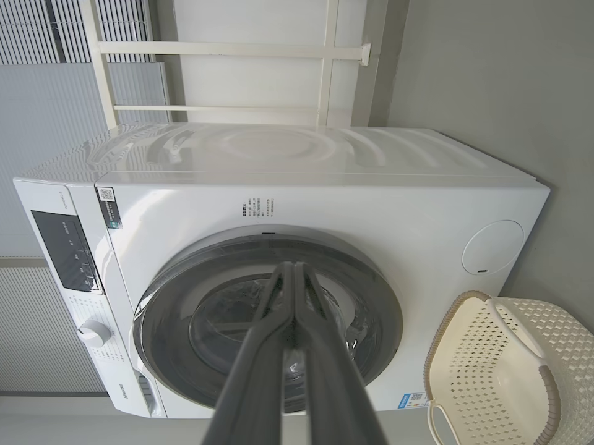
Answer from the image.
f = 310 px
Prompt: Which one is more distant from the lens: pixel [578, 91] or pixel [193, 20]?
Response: pixel [193, 20]

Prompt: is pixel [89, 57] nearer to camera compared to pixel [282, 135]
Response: Nope.

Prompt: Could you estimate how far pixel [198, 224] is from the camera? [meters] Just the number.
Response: 0.429

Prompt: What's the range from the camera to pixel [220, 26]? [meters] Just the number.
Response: 1.014

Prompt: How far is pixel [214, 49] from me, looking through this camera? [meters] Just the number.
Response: 1.009

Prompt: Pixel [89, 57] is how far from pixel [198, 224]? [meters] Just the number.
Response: 0.969

